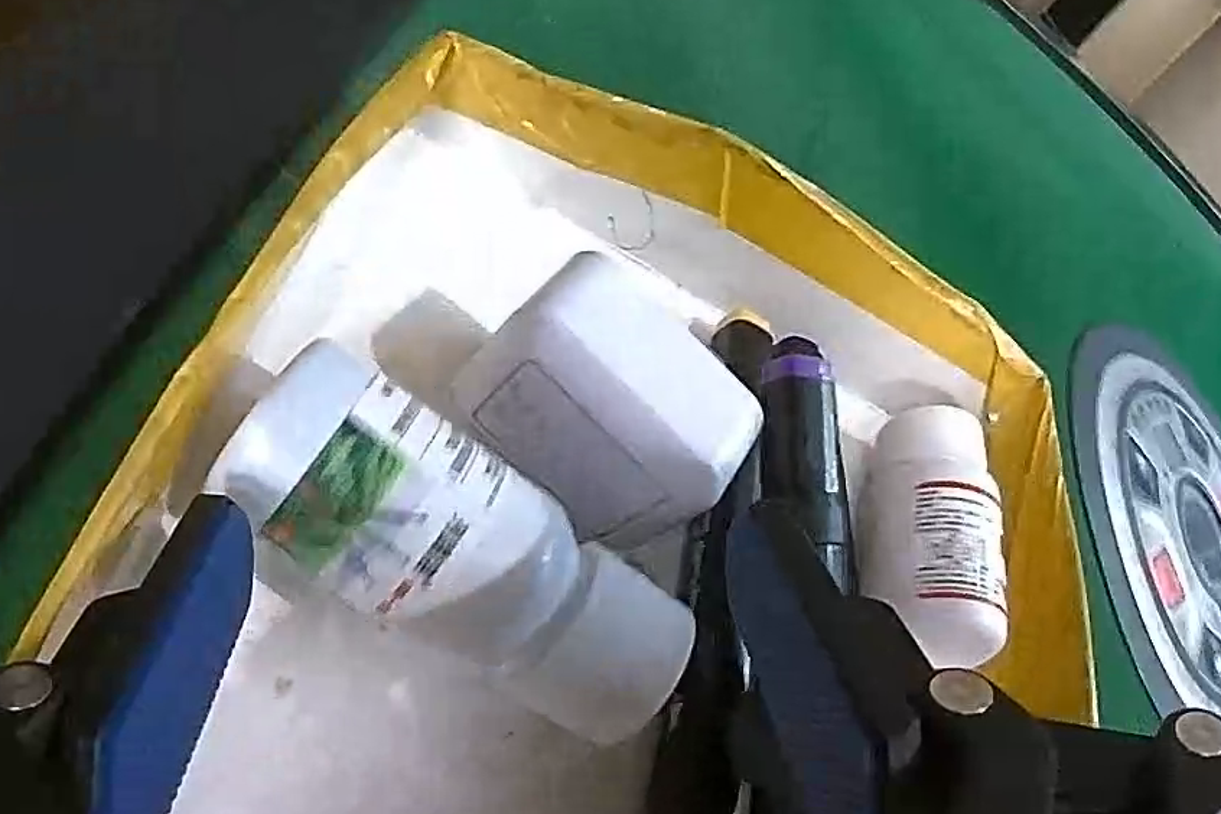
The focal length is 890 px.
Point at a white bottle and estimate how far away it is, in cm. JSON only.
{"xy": [355, 478], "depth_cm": 12.6}
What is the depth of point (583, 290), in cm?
15.7
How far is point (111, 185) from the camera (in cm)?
17.9
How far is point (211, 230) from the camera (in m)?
0.184
